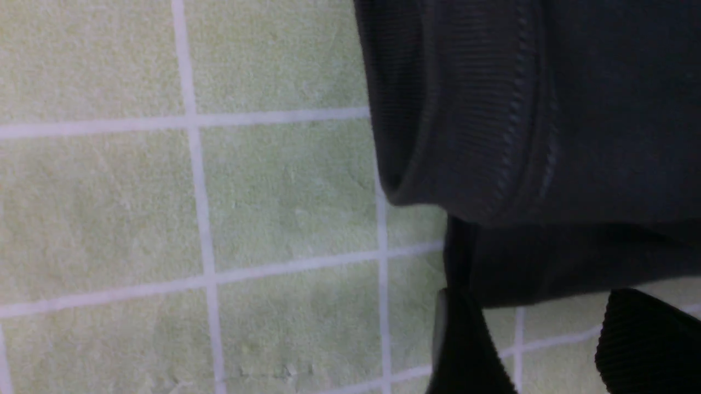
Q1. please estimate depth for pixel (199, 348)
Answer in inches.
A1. Approx. 5.2 in.

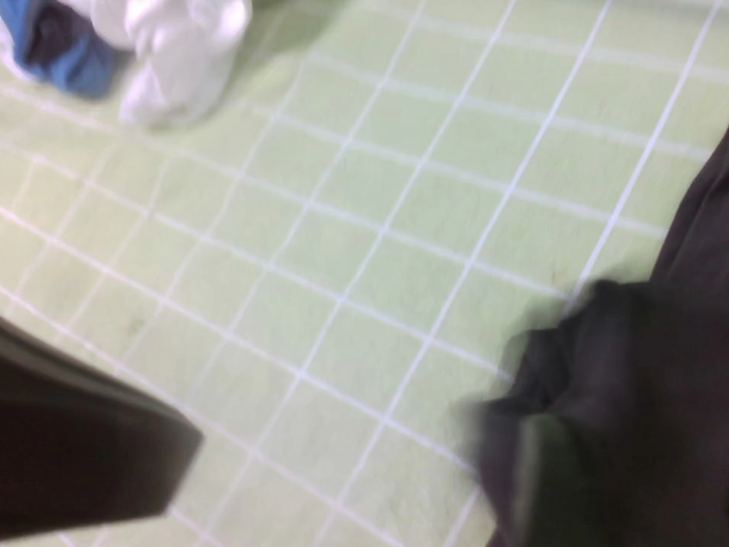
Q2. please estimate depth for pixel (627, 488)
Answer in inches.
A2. Approx. 9.4 in.

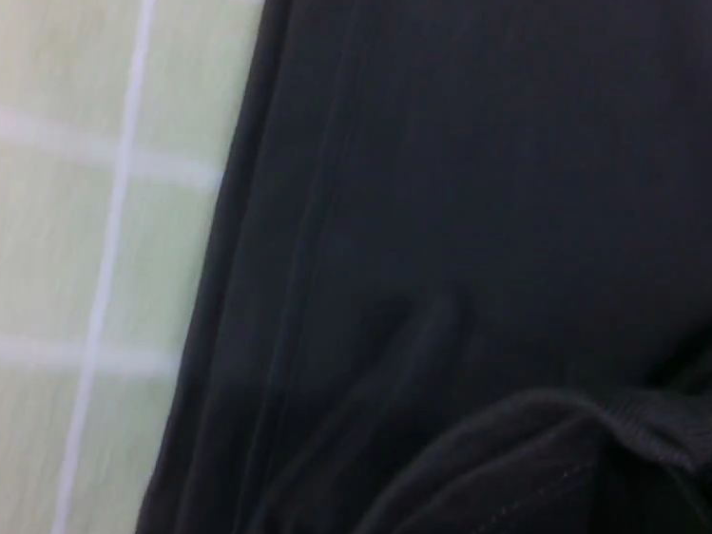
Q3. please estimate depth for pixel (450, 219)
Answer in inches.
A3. Approx. 9.0 in.

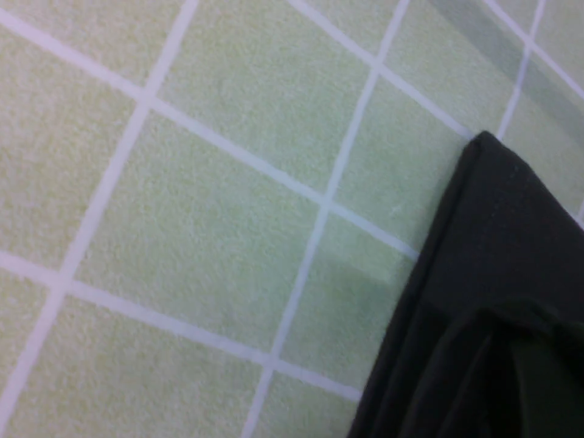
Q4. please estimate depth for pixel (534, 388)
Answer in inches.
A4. Approx. 3.5 in.

